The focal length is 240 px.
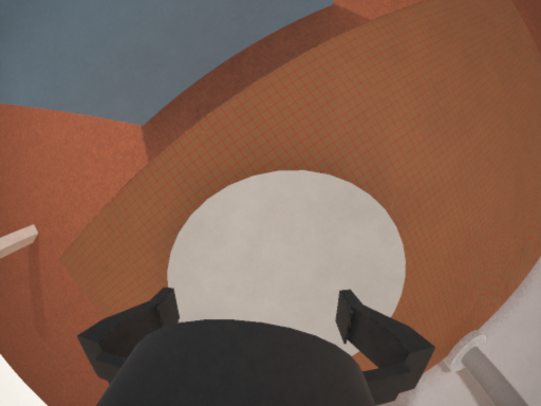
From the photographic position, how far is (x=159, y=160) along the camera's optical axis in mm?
213

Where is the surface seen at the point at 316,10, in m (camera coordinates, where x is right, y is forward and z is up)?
(0.180, 0.709, 0.755)

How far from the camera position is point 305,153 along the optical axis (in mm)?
214

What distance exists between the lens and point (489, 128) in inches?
8.16

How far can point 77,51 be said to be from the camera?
27.7 centimetres

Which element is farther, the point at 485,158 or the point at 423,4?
the point at 485,158

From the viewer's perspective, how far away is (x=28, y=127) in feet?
2.522

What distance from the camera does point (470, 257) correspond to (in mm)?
242

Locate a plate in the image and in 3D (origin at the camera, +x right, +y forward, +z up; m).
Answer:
(286, 254), at (0.016, 0.229, -0.050)

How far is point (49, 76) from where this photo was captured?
266 mm

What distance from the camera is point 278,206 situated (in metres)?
0.213

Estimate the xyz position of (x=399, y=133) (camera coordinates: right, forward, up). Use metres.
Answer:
(0.131, 0.211, 0.070)

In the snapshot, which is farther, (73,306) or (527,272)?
(73,306)

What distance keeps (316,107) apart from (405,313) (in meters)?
0.272

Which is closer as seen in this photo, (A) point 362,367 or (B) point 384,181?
(B) point 384,181

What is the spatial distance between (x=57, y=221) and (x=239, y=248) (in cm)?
123.9

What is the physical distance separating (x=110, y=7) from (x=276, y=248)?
47.5 centimetres

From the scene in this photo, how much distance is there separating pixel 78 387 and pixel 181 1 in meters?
2.726
